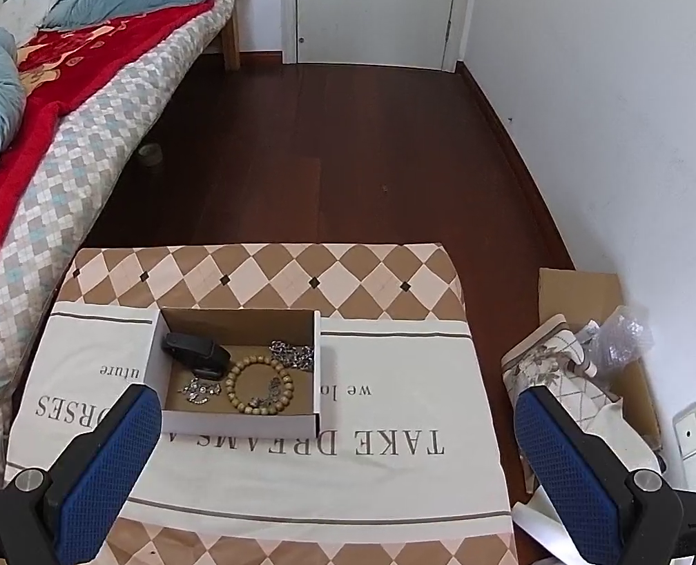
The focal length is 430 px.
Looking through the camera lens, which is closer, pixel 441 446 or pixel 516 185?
pixel 441 446

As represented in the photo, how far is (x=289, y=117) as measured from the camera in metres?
1.702

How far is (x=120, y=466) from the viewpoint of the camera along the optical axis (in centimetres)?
8.4

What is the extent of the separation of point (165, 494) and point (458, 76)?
7.715 ft

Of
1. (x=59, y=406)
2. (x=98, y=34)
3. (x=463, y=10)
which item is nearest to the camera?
(x=59, y=406)

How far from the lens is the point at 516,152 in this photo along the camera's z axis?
1.508 meters

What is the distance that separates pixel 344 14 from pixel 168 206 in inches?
54.58

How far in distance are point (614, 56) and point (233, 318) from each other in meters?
1.080

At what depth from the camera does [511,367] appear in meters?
0.843

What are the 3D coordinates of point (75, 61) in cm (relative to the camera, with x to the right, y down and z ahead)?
(-89.9, -72.7, 105.4)

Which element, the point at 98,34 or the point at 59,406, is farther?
the point at 98,34

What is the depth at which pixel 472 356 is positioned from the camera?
20.10 inches

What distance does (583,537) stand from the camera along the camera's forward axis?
0.231 feet

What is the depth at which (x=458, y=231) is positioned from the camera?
1316mm

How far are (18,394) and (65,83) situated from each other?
0.904 meters

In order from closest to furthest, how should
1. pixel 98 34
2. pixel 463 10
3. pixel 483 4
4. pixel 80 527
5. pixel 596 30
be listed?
pixel 80 527 < pixel 596 30 < pixel 98 34 < pixel 483 4 < pixel 463 10

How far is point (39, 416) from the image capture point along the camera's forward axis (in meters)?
0.405

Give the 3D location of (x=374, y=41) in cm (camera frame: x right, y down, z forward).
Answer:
(14.8, -127.9, 200.1)

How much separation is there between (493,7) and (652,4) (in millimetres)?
1130

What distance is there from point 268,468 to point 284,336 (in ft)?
0.503

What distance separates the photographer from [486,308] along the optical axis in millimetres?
1135

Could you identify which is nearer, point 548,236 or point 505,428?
point 505,428

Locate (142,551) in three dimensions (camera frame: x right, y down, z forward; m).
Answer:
(-0.205, 0.276, 0.332)
